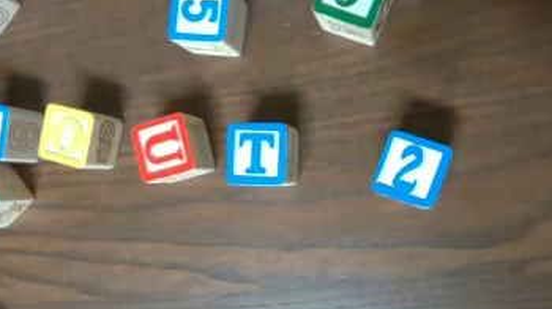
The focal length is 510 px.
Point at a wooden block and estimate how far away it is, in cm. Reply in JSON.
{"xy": [172, 150], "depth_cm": 26.0}
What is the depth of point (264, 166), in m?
0.250
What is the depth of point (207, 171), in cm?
28.3
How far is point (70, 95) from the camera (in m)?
0.304
